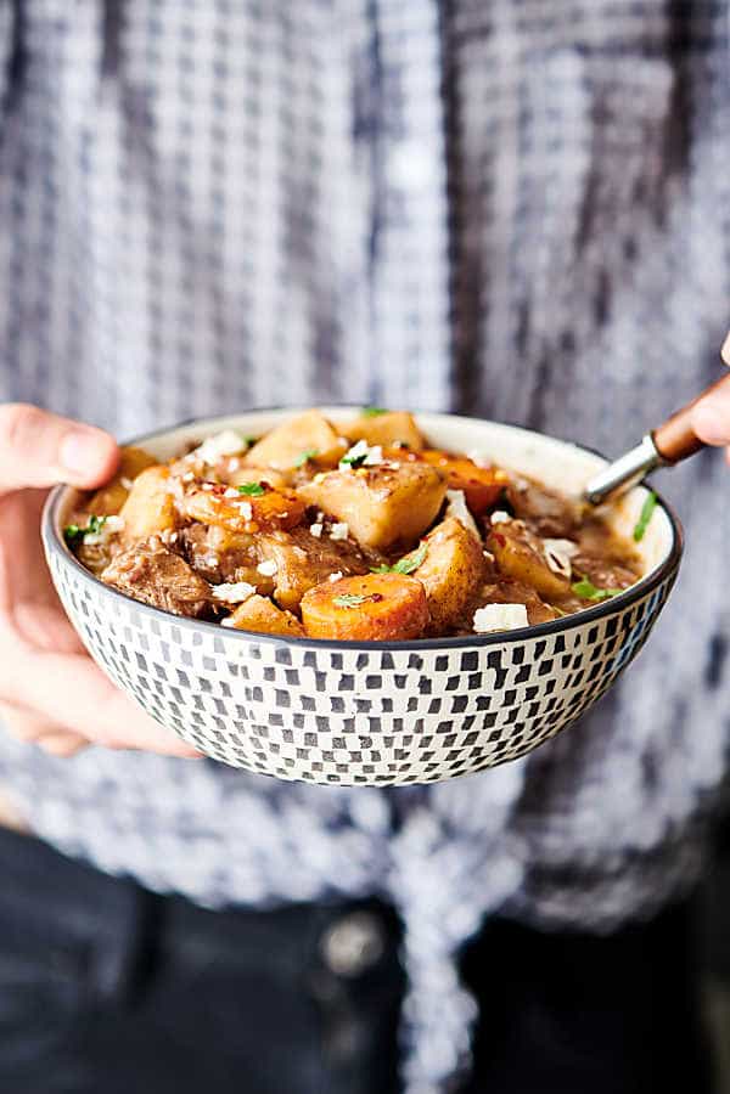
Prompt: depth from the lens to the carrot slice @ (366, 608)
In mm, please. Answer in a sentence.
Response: The range from the camera to the carrot slice @ (366, 608) is 436 mm.

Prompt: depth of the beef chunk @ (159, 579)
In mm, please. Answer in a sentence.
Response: The range from the camera to the beef chunk @ (159, 579) is 462 mm.

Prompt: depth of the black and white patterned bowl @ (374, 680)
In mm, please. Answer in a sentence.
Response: The range from the camera to the black and white patterned bowl @ (374, 680) is 433 mm.

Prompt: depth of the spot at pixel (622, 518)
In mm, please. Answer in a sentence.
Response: The range from the camera to the spot at pixel (622, 518) is 539 mm.

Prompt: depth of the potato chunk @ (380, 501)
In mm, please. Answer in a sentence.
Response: The range from the camera to the potato chunk @ (380, 501) is 472 mm.

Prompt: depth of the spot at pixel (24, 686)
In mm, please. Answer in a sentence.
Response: The range from the camera to the spot at pixel (24, 686) is 577 mm.

